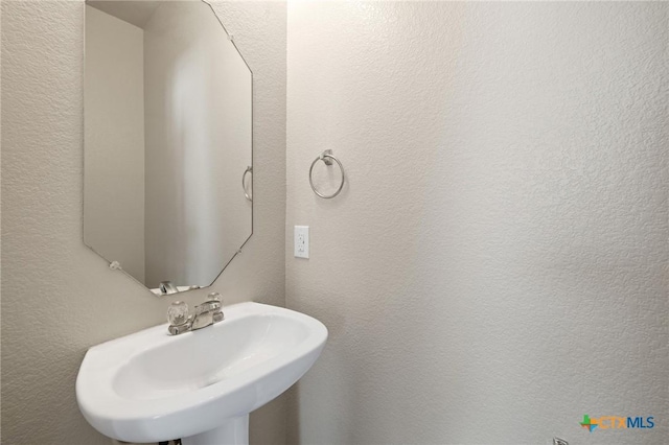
Prompt: In terms of distance to the camera, which is greater: the chrome towel ring at column 327, row 162 or the chrome faucet at column 195, row 318?
Response: Between the chrome towel ring at column 327, row 162 and the chrome faucet at column 195, row 318, the one lying at greater depth is the chrome towel ring.

Prompt: Estimate the actual length of the chrome faucet at column 195, row 318. Give it in inches.
Response: End to end, the chrome faucet at column 195, row 318 spans about 6.1 inches.

Prompt: Roughly how long would you say the chrome towel ring at column 327, row 162 is in inches?
Response: Tip to tip, the chrome towel ring at column 327, row 162 measures about 6.7 inches.

